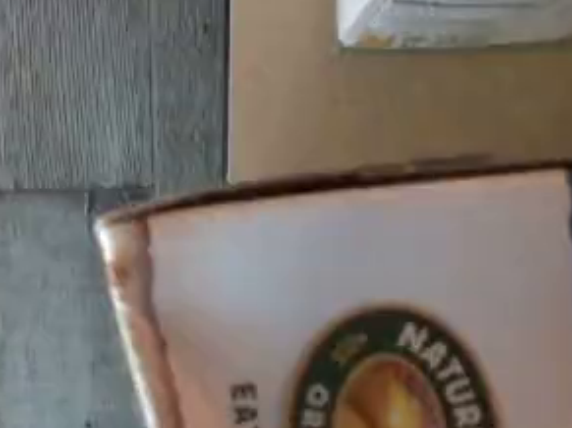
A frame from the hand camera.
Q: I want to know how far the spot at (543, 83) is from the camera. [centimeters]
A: approximately 33.1 centimeters
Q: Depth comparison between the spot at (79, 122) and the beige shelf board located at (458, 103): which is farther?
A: the spot at (79, 122)
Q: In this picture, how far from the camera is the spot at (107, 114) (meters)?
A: approximately 0.405 meters
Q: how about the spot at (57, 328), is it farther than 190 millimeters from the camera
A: yes
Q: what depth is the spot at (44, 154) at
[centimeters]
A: approximately 40.3 centimeters
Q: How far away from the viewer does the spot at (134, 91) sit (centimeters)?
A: approximately 40.7 centimeters
